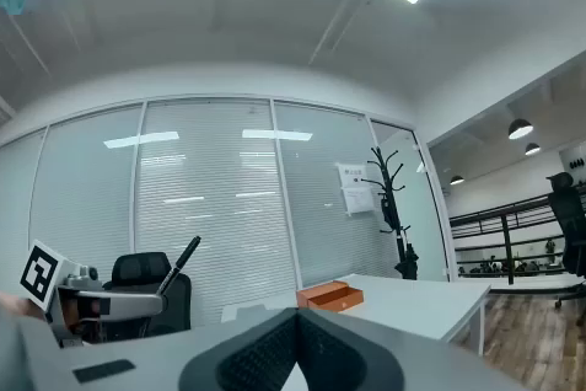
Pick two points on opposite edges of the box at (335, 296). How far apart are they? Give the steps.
Physical size: about 30.5 cm
Edge pixels: (297, 296), (363, 296)
Apparent size = 363 - 297 = 66 px
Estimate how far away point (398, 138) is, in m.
2.152
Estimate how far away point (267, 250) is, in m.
1.283
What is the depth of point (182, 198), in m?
1.156
